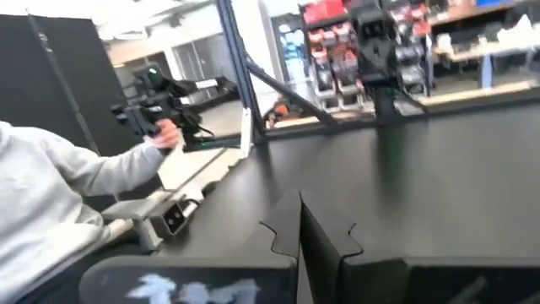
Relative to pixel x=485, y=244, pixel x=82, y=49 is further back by 2005 mm.
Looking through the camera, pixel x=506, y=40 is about 1807 mm away.
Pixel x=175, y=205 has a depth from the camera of 453 mm.
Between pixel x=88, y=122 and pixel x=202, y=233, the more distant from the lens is pixel x=88, y=122.
